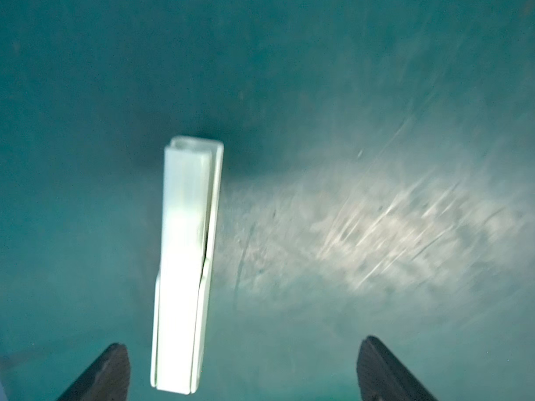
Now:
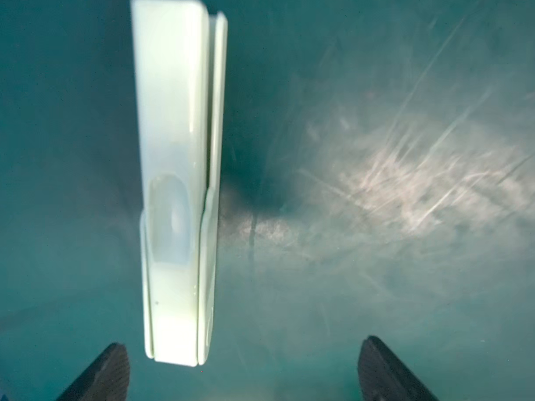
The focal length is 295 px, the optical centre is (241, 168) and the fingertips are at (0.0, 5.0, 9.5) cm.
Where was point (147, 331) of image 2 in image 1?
[153, 364]
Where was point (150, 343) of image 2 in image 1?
[154, 374]
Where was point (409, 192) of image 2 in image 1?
[350, 263]
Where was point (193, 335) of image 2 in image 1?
[188, 369]
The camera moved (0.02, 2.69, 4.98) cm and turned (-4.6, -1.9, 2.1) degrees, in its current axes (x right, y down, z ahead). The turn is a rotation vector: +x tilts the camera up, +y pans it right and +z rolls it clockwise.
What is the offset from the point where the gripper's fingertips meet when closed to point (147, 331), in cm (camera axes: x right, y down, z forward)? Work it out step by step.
Same point in image 1: (153, 364)
Lens distortion: small
Corrected for the turn = (153, 364) rotated by (4.6, 1.9, -2.1) degrees = (174, 333)
Parallax in x = 174 - 147 = 27 px
Pixels from centre = 174 - 241 = -67 px
Depth = (focal length * move right - pixels from centre * move ahead) / parallax = (295 * 0.02 - (-67) * 4.98) / 27 = (5.9 - (-333.66)) / 27 = 339.56 / 27 = 12.6 cm
Right of the camera ≈ -4.0 cm
Down from the camera ≈ 6.5 cm
From the fingertips = (right, down, depth) - fingertips = (-4.0, 6.5, 12.6) - (0.0, 5.0, 9.5) = (-4.0, 1.5, 3.1) cm
Between the fingers? no
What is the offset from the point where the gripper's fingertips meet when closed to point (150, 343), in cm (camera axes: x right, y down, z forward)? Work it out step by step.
Same point in image 1: (154, 374)
Lens distortion: small
Corrected for the turn = (154, 374) rotated by (4.6, 1.9, -2.1) degrees = (175, 342)
Parallax in x = 175 - 150 = 25 px
Pixels from centre = 175 - 241 = -66 px
Depth = (focal length * move right - pixels from centre * move ahead) / parallax = (295 * 0.02 - (-66) * 4.98) / 25 = (5.9 - (-328.68)) / 25 = 334.58 / 25 = 13.4 cm
Right of the camera ≈ -4.2 cm
Down from the camera ≈ 7.4 cm
From the fingertips = (right, down, depth) - fingertips = (-4.2, 7.4, 13.4) - (0.0, 5.0, 9.5) = (-4.2, 2.4, 3.9) cm
Between the fingers? no
